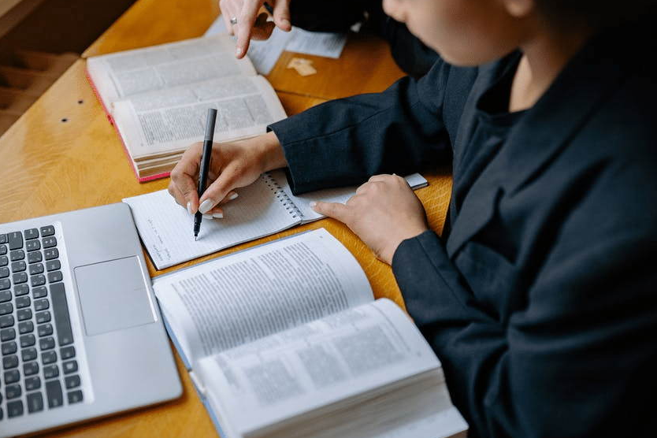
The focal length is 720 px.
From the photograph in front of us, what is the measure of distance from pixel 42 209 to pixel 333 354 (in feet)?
1.57

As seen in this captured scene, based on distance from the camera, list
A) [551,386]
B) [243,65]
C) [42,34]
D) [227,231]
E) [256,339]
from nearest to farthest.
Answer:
[551,386]
[256,339]
[227,231]
[243,65]
[42,34]

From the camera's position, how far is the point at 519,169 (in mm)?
675

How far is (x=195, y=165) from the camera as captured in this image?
954 millimetres

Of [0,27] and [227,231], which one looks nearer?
[227,231]

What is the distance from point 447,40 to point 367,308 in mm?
300

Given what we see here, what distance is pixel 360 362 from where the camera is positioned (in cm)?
70

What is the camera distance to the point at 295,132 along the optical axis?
1029 mm

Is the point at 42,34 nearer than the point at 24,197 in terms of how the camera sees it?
No

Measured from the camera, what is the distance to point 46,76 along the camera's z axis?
1.52 meters

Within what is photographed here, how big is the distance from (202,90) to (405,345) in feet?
2.06

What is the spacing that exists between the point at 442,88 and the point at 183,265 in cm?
45

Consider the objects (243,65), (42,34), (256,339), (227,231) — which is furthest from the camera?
(42,34)

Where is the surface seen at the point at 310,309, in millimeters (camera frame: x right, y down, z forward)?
(-20, 99, 793)

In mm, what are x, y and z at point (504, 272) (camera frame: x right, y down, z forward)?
(175, 53, 727)

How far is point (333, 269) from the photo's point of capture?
834 millimetres

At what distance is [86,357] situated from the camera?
0.74 m

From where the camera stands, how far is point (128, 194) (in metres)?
0.99

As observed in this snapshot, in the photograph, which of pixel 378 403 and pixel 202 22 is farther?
pixel 202 22

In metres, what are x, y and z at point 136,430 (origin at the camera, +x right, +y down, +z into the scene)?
(-0.19, 0.21, 0.71)

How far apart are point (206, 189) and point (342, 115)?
24cm

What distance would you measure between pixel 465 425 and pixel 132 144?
0.62m

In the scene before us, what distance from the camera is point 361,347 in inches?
28.2
